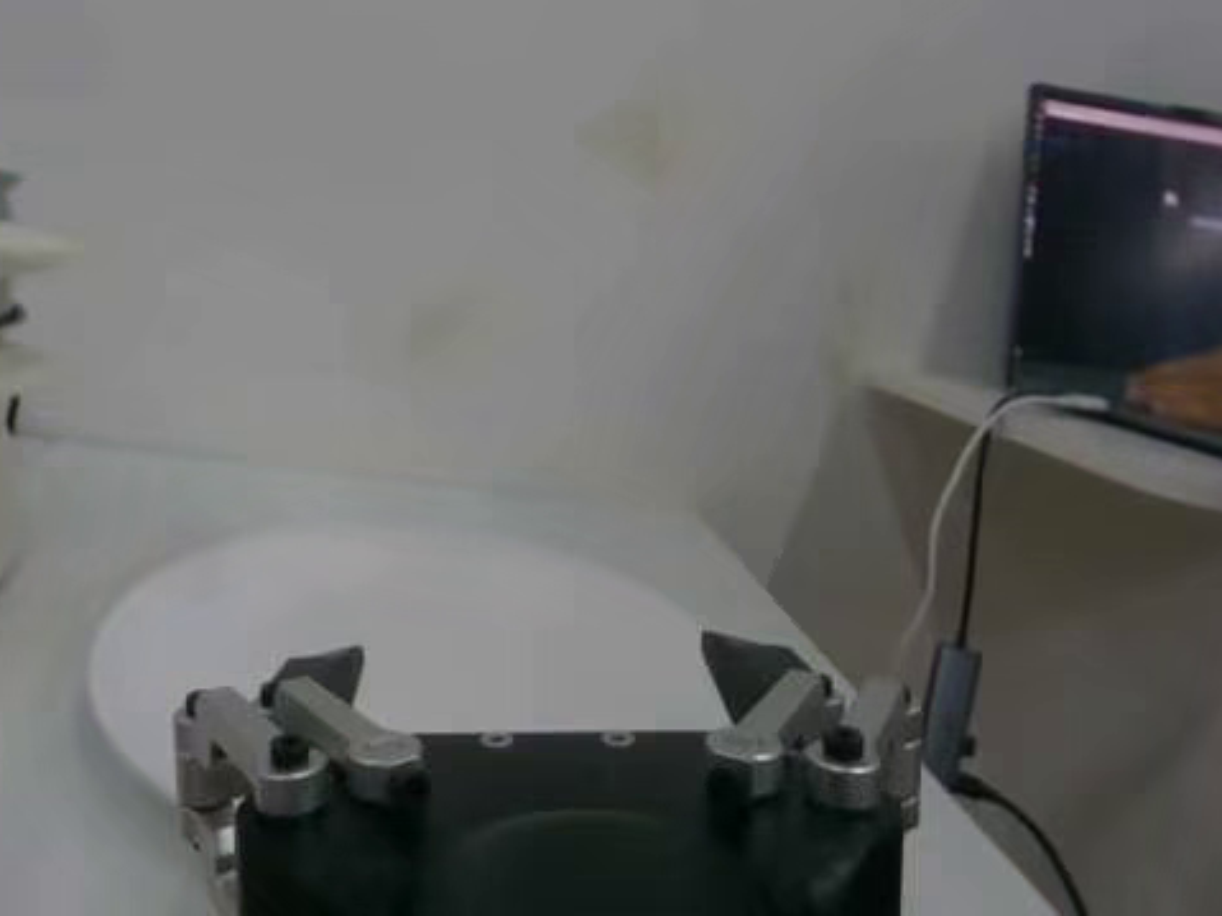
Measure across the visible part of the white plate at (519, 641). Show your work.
Physical span ≈ 30.2 cm
Edge pixels: (91, 681), (673, 607)
Span in pixels = sqrt((673 - 91)^2 + (681 - 607)^2) = 587 px
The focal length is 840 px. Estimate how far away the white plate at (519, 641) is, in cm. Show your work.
Distance from the camera = focal length * physical span / span in pixels = 840 * 30.2 / 587 = 43.2 cm
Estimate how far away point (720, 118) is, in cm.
69.6
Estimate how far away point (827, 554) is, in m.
0.80
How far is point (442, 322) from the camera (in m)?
0.72
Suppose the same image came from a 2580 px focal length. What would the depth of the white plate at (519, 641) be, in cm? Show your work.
Distance from the camera = focal length * physical span / span in pixels = 2580 * 30.2 / 587 = 132.7 cm
